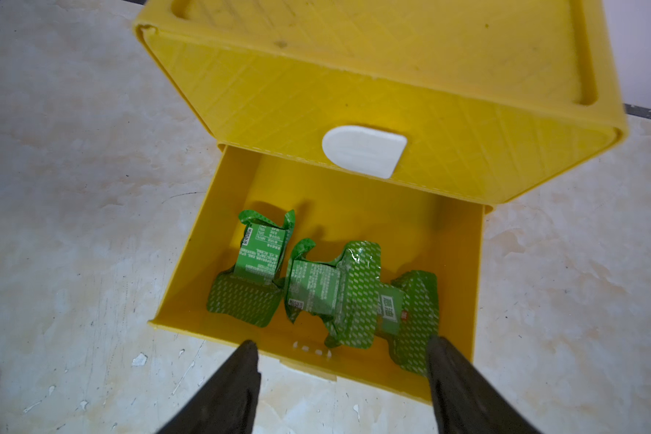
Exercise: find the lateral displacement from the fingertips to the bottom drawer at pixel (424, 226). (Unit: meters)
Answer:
right by 0.07
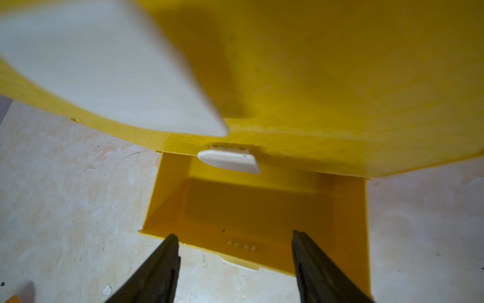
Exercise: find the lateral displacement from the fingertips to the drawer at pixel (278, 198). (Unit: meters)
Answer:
right by 0.05
